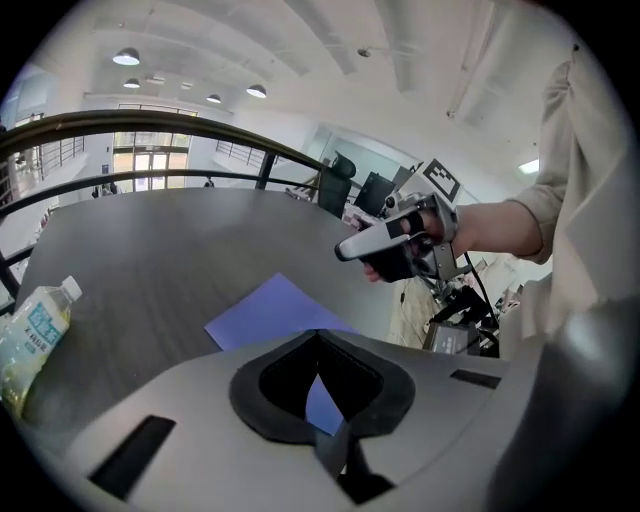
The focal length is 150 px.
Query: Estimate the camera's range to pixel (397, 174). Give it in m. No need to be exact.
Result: 4.0
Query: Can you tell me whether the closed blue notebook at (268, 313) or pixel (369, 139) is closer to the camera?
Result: closed blue notebook at (268, 313)
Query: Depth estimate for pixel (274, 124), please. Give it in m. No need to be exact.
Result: 3.9
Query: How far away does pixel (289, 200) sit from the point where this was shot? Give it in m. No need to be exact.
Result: 0.8
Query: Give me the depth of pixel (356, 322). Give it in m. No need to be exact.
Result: 0.3
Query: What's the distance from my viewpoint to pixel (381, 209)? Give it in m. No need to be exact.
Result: 1.7
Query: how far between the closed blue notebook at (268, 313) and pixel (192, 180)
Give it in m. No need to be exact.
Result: 6.8
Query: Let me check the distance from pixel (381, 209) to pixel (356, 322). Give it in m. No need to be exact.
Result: 1.7
